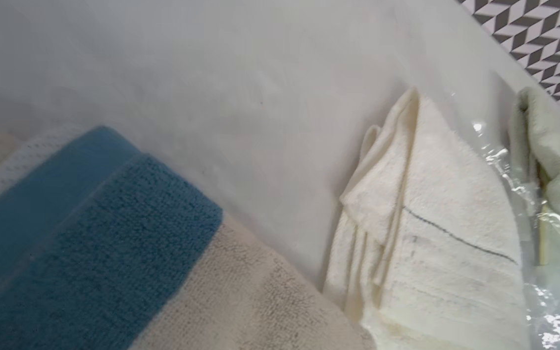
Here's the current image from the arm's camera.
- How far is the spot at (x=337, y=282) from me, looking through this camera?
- Relative to the camera, the spot at (x=337, y=282) sits at a depth of 22.0 centimetres.
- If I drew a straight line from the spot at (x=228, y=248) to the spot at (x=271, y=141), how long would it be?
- Going straight from the spot at (x=228, y=248) to the spot at (x=271, y=141) covers 8.1 centimetres.
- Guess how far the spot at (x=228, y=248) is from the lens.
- From the lens, the spot at (x=228, y=248) is about 16.0 centimetres away.
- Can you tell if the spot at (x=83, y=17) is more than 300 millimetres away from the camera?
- no
